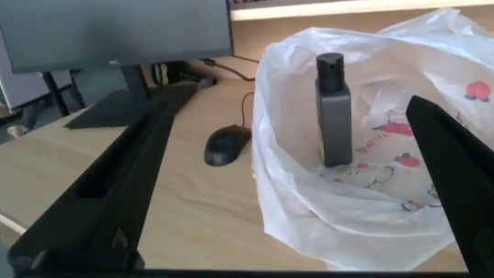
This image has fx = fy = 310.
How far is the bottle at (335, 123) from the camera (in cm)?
38.5
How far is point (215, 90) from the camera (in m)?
0.69
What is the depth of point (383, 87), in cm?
49.1
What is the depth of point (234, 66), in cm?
70.8
